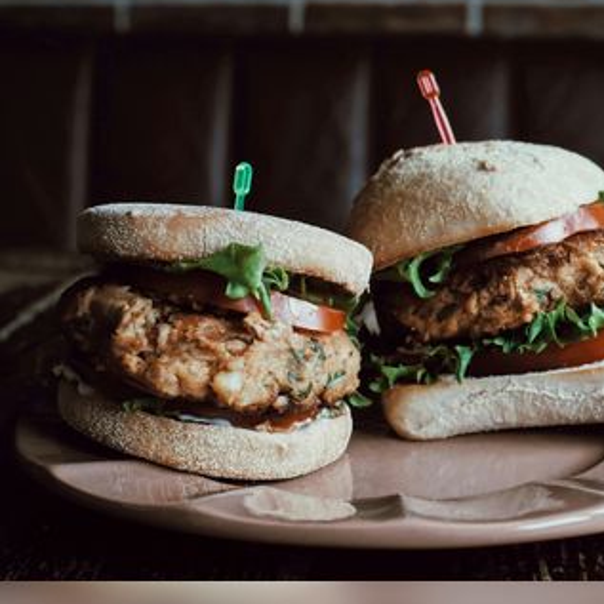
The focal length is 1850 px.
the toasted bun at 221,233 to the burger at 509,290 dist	0.13 meters.
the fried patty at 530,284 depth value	0.65 meters.
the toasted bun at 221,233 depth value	0.57 meters.
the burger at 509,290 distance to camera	0.65 meters.
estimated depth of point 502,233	0.65 meters.
